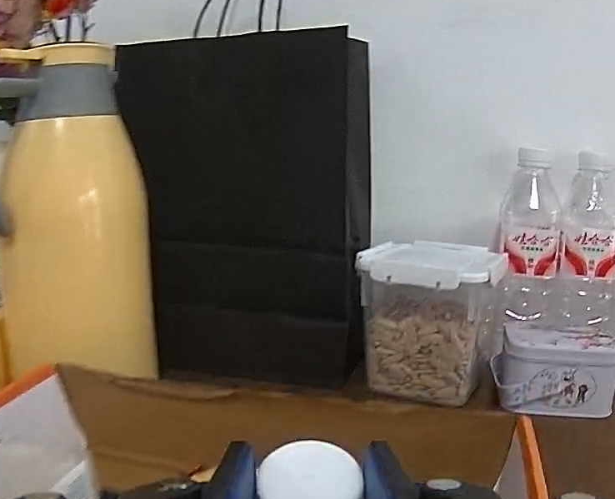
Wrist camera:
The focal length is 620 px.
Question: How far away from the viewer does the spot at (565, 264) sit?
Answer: ~55.8 cm

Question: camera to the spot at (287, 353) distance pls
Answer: ~57.4 cm

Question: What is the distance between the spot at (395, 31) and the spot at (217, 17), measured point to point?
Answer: ~19.6 cm

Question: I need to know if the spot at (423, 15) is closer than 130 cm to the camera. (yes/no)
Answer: Yes

